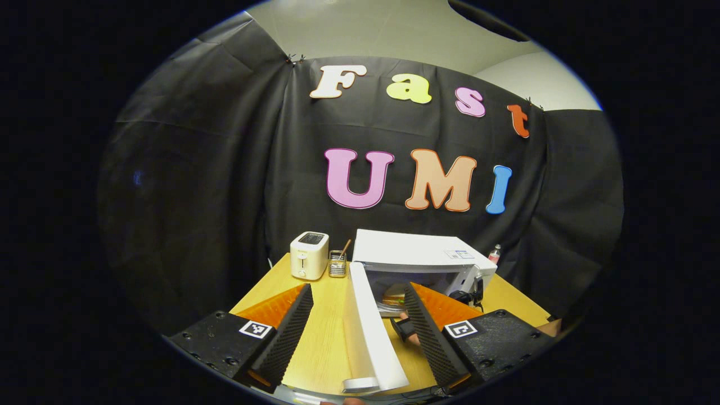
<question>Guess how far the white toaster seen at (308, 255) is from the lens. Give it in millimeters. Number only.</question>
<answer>595</answer>
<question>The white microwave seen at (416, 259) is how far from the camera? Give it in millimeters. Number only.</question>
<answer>421</answer>
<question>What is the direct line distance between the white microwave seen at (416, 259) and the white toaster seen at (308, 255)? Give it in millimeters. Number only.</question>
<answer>372</answer>
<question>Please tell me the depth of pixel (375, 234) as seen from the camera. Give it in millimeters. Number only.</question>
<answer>605</answer>
